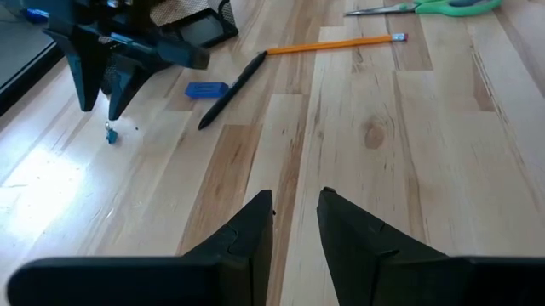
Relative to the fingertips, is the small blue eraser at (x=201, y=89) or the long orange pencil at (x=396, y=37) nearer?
Closest is the small blue eraser.
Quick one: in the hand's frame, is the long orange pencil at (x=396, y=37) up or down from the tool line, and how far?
Move the gripper 7.7 cm up.
